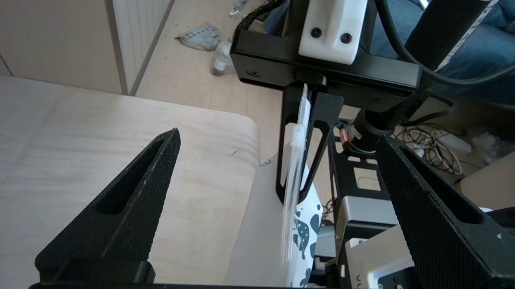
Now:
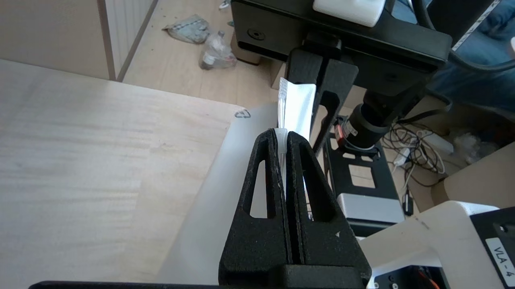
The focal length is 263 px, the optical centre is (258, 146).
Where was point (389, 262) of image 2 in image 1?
[389, 263]
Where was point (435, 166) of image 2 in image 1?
[451, 167]
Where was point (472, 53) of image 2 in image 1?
[488, 50]
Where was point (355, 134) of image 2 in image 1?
[359, 137]
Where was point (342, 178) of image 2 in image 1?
[347, 182]
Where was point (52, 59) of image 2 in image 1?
[72, 77]
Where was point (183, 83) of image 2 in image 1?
[195, 89]
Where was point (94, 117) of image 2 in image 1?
[109, 129]
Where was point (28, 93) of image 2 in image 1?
[52, 109]
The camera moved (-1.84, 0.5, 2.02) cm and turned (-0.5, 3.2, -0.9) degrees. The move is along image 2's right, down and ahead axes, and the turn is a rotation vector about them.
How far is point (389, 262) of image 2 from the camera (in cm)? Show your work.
In image 1: (389, 263)
Lens distortion: small
Without the rotation = (389, 263) rotated by (0.5, -3.2, 0.9) degrees = (369, 259)
Parallax in x = 369 - 389 = -20 px
Pixels from centre = 369 - 258 = 111 px
Depth = (focal length * move right - pixels from centre * move ahead) / parallax = (263 * (-1.84) - 111 * 2.02) / (-20) = (-483.92 - 224.22) / (-20) = -708.14 / (-20) = 35.4 cm
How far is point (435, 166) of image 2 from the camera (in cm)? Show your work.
In image 1: (451, 167)
Lens distortion: small
Without the rotation = (451, 167) rotated by (0.5, -3.2, 0.9) degrees = (429, 167)
Parallax in x = 429 - 435 = -6 px, too small to triangulate
Depth by eye ~ 144.6 cm
